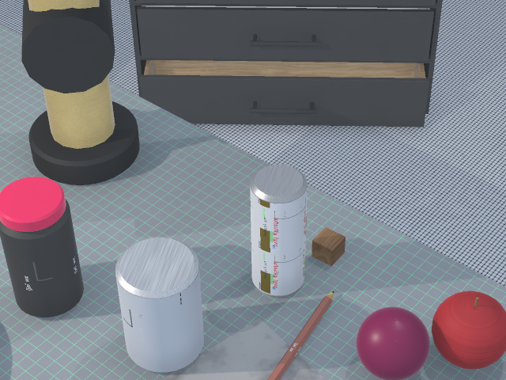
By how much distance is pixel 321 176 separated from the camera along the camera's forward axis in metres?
2.214

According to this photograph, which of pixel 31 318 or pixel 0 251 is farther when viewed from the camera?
pixel 0 251

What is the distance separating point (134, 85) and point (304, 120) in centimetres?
43.0

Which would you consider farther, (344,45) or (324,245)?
(344,45)

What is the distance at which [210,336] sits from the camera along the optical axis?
1.006 meters

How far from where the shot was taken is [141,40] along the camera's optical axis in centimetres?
224.7

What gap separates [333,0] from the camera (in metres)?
2.162

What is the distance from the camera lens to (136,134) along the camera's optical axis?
1185 millimetres

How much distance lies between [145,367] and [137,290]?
0.103 metres

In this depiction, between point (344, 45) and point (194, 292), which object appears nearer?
point (194, 292)

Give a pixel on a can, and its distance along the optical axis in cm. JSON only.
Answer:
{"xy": [160, 304], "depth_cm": 90.6}

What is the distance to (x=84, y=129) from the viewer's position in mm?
1146

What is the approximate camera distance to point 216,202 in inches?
45.12

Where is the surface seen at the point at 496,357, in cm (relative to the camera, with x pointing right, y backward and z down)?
(21.9, -94.4, 15.0)

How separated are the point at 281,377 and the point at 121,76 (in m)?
1.622

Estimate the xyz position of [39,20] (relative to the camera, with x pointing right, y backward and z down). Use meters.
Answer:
(-0.212, -1.040, -0.168)

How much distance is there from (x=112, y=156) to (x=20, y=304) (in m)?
0.213

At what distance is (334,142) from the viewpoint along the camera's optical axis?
7.533 feet
